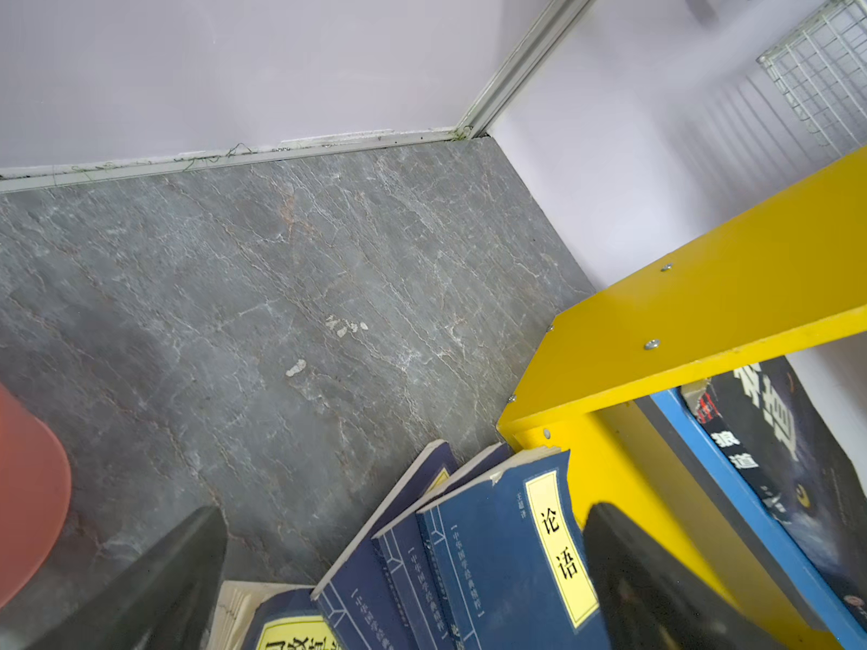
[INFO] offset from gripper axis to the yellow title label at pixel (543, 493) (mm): right 112 / down 142
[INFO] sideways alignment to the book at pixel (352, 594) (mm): left 22
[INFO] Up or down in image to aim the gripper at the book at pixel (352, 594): down
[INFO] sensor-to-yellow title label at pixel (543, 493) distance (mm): 272
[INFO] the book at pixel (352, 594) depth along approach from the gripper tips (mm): 55
